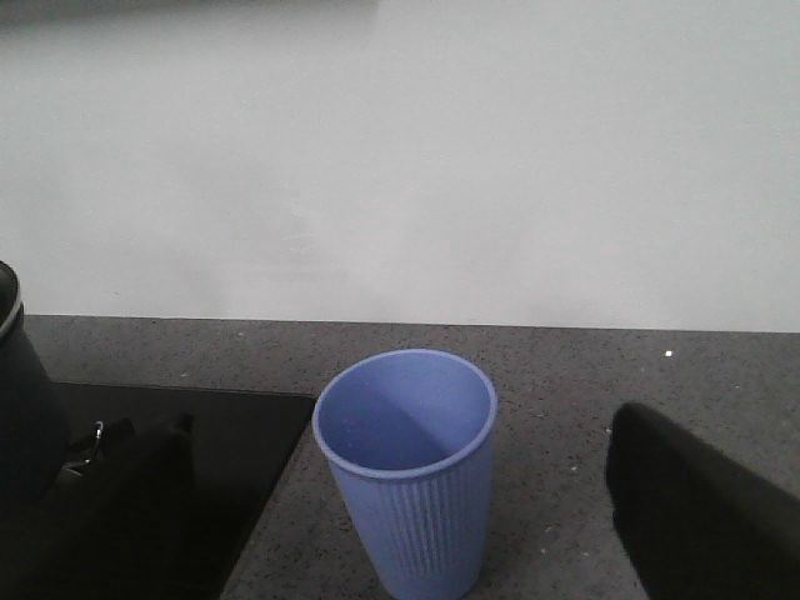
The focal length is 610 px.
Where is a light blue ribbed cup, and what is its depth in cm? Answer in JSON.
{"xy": [404, 424], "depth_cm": 32.1}
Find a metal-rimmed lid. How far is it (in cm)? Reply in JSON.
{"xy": [9, 284], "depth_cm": 32.3}
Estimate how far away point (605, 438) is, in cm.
39.1
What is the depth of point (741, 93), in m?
0.382
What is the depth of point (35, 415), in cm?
31.4
